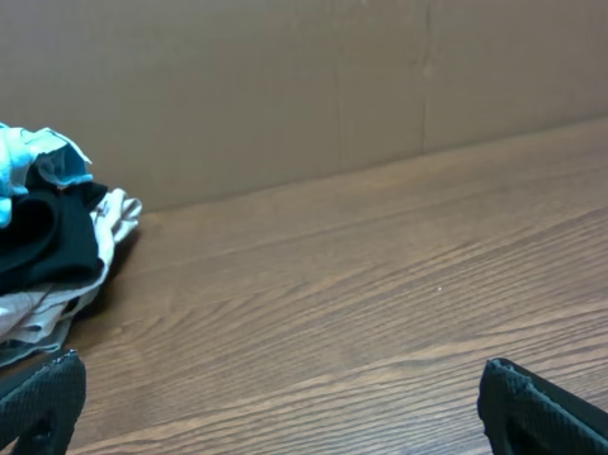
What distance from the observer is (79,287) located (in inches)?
13.29

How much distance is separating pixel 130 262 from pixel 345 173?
1.130ft

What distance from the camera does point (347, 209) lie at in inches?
21.32

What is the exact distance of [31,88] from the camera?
0.485 metres

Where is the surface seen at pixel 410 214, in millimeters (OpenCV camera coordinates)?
(130, -16, 513)

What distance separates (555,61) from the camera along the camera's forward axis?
2.227 ft

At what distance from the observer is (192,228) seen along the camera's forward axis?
21.38 inches

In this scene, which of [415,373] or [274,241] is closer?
[415,373]

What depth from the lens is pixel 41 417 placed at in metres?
0.077

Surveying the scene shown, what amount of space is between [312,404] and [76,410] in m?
0.222

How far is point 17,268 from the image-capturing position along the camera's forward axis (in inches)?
11.36

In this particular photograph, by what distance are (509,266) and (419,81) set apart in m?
0.340

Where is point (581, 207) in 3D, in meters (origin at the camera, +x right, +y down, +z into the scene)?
(0.318, -0.023, 0.483)

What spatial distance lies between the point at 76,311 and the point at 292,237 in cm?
24.1

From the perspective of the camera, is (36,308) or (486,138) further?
(486,138)

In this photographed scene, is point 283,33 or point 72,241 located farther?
point 283,33

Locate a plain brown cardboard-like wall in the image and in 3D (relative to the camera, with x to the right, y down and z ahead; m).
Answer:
[387,75], at (0.121, -0.221, 0.603)

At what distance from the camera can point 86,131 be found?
526 mm
